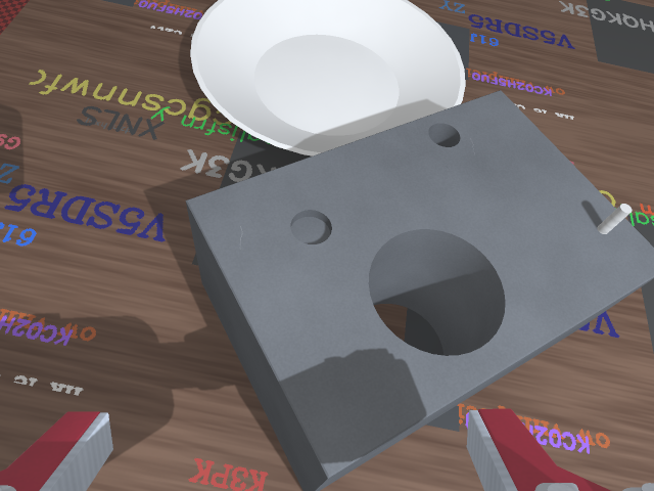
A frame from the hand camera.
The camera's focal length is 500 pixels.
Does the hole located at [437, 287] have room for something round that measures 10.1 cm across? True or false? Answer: false
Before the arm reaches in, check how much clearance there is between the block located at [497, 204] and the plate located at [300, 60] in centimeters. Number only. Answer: 1.3
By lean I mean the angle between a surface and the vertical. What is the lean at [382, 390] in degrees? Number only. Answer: 90
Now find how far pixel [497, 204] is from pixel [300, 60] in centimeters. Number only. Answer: 17.6
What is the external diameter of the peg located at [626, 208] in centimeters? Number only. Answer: 0.4
